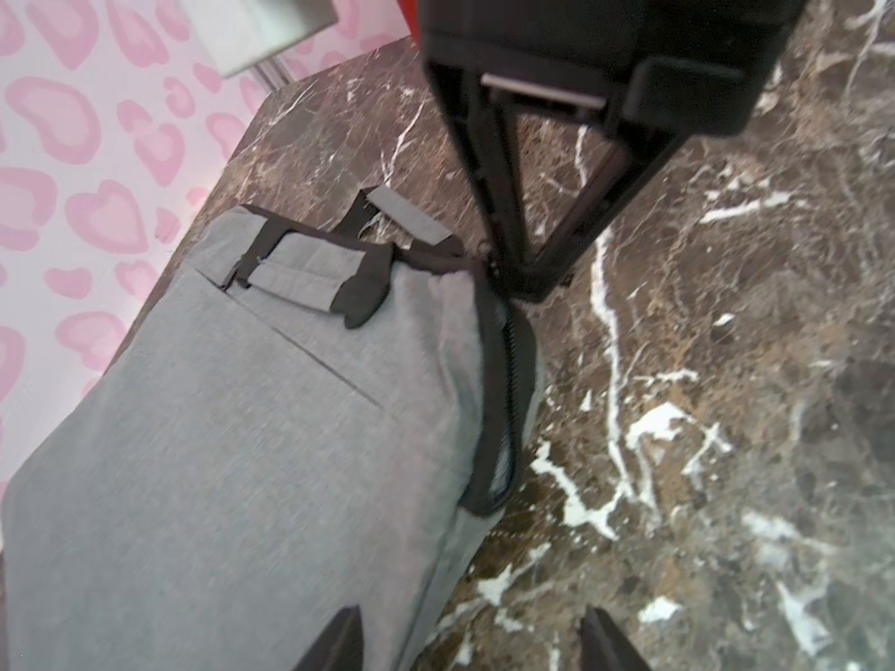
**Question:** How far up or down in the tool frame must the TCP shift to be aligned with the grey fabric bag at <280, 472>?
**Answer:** 4.4 centimeters down

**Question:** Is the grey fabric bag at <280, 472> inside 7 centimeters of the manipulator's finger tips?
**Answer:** Nope

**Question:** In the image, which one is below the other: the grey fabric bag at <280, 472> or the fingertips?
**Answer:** The fingertips

